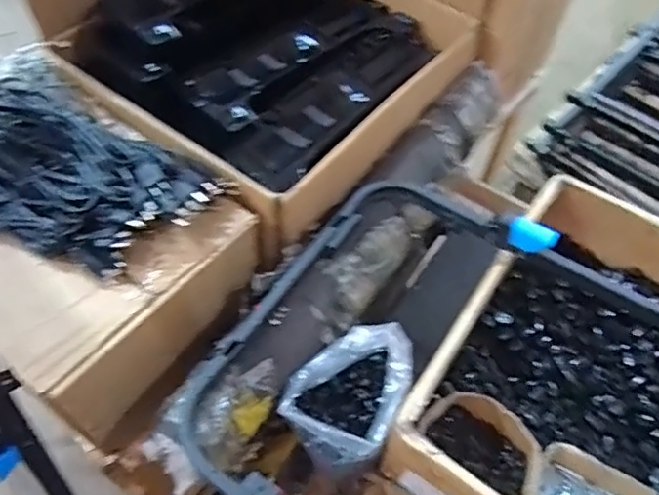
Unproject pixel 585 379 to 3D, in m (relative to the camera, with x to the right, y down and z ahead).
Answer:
(0.394, 0.203, 0.869)

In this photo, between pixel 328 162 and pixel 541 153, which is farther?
pixel 541 153

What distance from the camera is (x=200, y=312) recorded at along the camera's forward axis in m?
0.775

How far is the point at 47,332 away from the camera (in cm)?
67.2

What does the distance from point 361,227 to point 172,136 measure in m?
0.323

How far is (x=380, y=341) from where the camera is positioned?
770 mm

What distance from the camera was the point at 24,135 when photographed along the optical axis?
0.770 metres

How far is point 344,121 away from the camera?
0.957 m

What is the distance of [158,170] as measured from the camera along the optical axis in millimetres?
745

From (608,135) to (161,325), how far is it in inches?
60.25

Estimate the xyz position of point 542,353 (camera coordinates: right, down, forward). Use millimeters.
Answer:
(338, 169, 894)

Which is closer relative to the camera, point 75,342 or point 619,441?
point 75,342

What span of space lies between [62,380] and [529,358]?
0.670 m

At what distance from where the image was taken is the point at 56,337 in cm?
66.8

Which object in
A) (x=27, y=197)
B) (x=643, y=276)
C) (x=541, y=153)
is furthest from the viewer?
(x=541, y=153)

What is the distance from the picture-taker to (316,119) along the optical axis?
37.11 inches

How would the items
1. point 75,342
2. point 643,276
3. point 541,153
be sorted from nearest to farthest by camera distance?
point 75,342, point 643,276, point 541,153

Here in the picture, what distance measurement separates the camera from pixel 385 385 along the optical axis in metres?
0.756

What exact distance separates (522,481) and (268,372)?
0.371 m

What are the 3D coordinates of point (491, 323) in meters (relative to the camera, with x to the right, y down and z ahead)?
(0.265, 0.124, 0.920)

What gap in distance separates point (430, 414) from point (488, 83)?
656mm

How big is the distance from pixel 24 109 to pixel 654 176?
65.89 inches

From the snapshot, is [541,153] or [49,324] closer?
[49,324]
